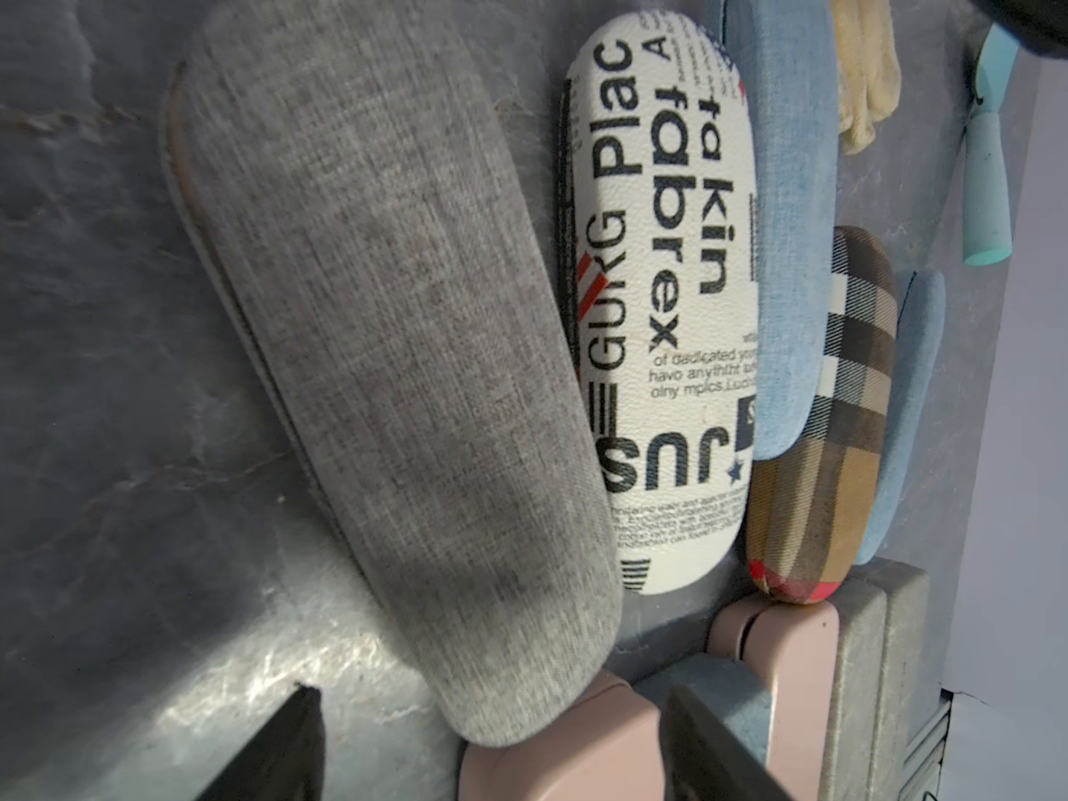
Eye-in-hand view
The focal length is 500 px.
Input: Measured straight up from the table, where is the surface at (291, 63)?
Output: Relative to the table, the height of the surface at (291, 63) is 0.033 m.
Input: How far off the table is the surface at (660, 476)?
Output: Relative to the table, the height of the surface at (660, 476) is 0.032 m.
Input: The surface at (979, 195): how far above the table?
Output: The surface at (979, 195) is 0.017 m above the table.
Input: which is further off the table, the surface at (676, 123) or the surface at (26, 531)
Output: The one that's higher is the surface at (676, 123).
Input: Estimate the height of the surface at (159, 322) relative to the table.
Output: The surface at (159, 322) is 0.000 m above the table.
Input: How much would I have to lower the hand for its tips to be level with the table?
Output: The tool tip's height over the table is 0.045 m.
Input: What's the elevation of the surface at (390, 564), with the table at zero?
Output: The surface at (390, 564) is 0.030 m above the table.
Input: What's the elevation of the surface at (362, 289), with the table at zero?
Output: Relative to the table, the height of the surface at (362, 289) is 0.034 m.
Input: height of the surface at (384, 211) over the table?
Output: Relative to the table, the height of the surface at (384, 211) is 0.036 m.
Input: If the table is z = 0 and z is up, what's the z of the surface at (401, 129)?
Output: Measured up from the table, the surface at (401, 129) is at 0.037 m.
